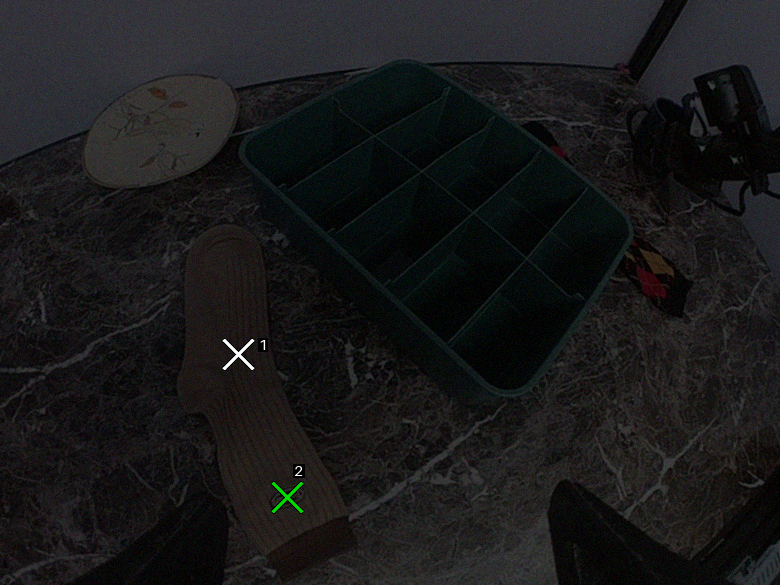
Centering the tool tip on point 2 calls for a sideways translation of 0.073 meters to the left.
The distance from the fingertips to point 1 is 0.269 meters.
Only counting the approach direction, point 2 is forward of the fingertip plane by 0.136 meters.
